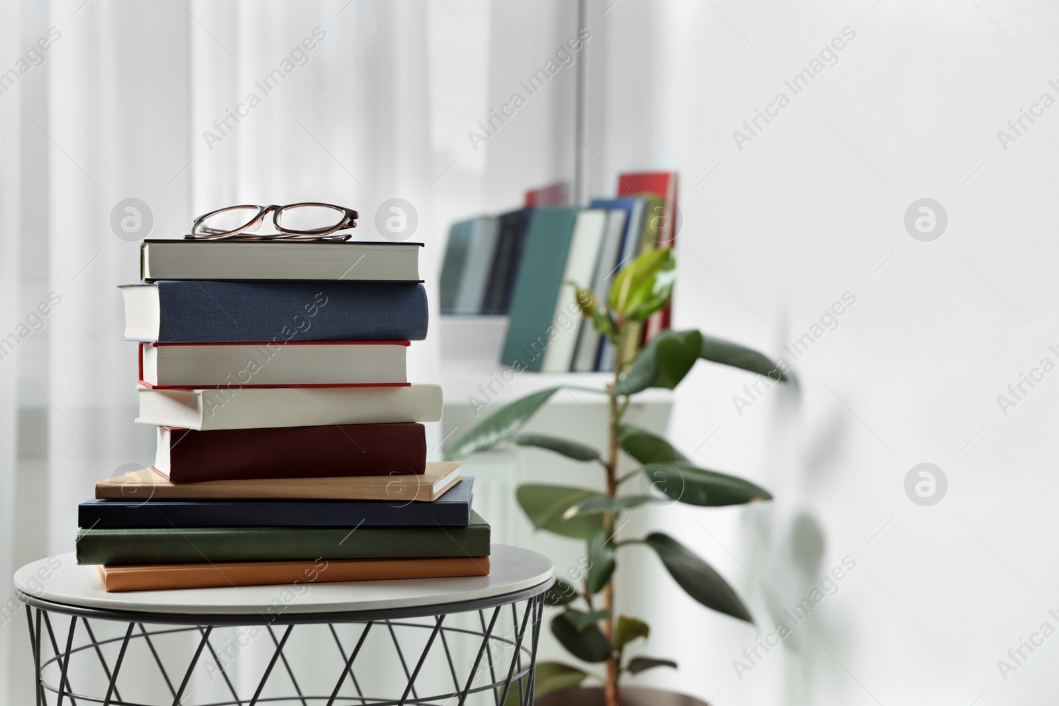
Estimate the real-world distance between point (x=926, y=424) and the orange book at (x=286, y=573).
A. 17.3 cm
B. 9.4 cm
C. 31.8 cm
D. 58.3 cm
D
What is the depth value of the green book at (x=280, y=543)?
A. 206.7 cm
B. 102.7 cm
B
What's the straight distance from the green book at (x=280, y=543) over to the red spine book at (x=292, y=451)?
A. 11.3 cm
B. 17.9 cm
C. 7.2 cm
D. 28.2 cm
C
